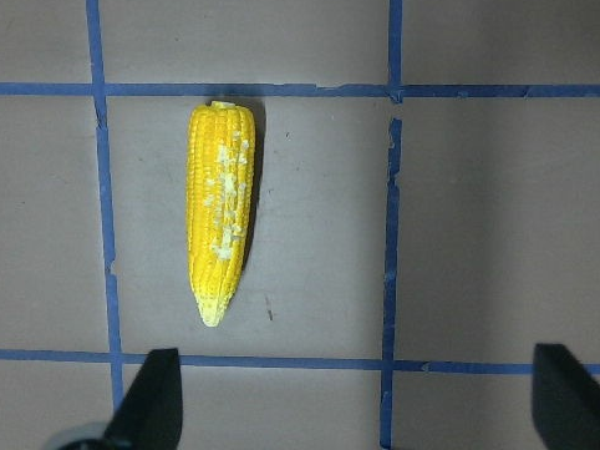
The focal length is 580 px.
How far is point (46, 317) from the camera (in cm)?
51.0
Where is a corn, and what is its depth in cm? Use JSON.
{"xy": [222, 126], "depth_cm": 42.8}
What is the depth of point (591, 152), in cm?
46.0
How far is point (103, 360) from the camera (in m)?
0.52
